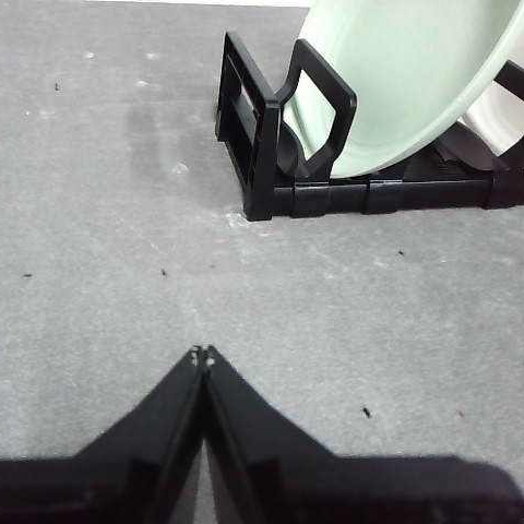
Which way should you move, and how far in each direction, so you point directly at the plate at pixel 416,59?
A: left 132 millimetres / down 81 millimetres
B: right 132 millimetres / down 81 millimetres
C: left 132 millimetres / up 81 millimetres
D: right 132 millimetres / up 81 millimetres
D: right 132 millimetres / up 81 millimetres

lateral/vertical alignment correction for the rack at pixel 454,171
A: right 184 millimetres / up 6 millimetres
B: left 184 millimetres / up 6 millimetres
A: right 184 millimetres / up 6 millimetres

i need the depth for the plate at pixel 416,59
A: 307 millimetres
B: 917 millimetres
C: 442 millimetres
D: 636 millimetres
A: 307 millimetres

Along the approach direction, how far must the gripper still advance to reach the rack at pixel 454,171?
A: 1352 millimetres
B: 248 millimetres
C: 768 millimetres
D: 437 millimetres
B: 248 millimetres

